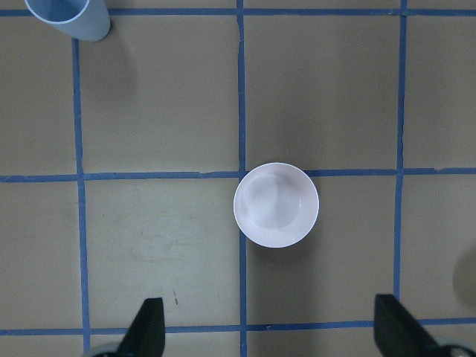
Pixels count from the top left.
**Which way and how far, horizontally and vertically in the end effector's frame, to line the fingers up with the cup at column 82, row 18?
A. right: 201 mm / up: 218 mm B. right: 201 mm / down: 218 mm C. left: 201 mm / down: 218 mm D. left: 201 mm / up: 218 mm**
D.

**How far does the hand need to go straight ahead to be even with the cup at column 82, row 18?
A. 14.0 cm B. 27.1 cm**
B.

